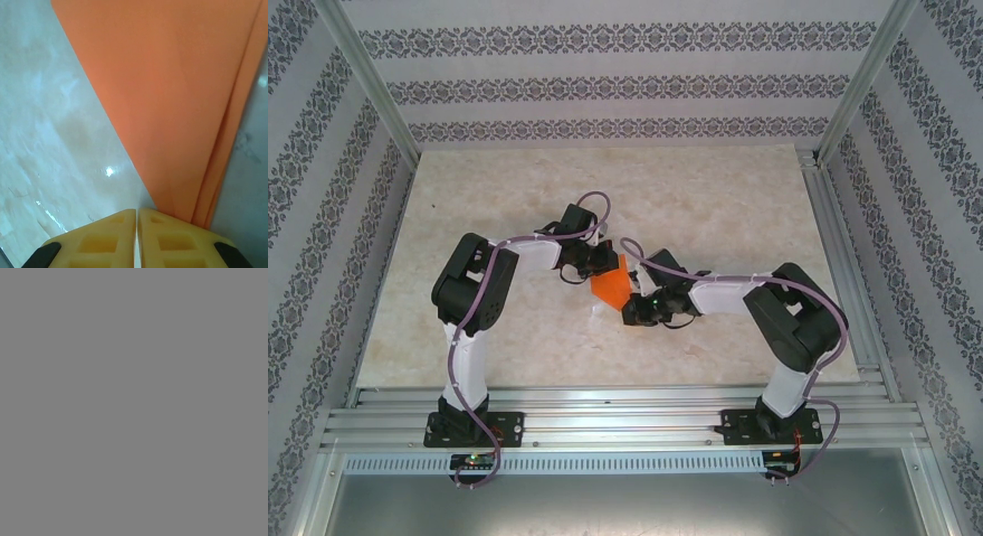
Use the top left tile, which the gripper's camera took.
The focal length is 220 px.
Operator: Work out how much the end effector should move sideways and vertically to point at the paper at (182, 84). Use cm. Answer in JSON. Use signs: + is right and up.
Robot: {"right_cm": 1.4, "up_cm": 5.7}
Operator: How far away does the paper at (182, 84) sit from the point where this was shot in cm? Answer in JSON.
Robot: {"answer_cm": 7.0}
